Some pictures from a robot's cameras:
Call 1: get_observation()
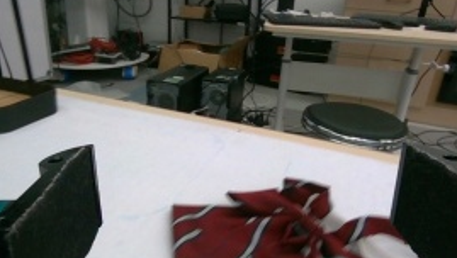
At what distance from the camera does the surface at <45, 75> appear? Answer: ~2.56 metres.
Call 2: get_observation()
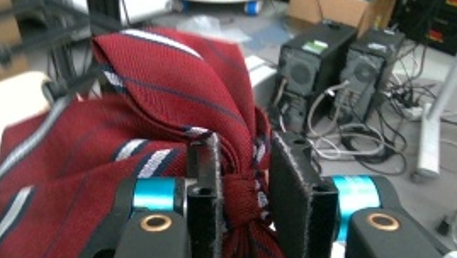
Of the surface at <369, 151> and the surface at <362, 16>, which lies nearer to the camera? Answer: The surface at <369, 151>.
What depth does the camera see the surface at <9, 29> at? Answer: ~1.72 metres.
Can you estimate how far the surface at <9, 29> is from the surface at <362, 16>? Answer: ~1.83 metres.
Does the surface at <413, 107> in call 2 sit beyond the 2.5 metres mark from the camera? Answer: Nope.
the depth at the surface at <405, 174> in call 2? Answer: ~1.42 metres.
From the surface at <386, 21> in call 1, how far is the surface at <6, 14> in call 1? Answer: ~2.10 metres.
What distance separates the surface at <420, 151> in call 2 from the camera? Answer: ~1.44 metres.
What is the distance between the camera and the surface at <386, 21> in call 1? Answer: ~1.58 metres.
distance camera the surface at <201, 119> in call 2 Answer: ~0.11 metres.
